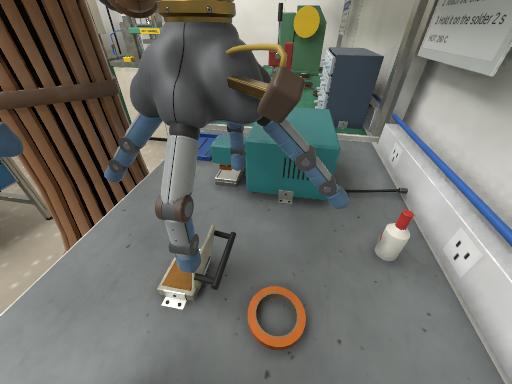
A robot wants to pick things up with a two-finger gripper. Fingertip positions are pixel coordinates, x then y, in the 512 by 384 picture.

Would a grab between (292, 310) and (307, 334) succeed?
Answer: No

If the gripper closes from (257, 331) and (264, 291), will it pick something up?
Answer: No

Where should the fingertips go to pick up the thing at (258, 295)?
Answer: [[286, 319], [312, 325]]

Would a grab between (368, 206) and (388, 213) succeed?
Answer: No

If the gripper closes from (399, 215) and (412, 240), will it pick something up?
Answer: Yes

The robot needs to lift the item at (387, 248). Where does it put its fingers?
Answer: [[389, 222], [411, 232]]

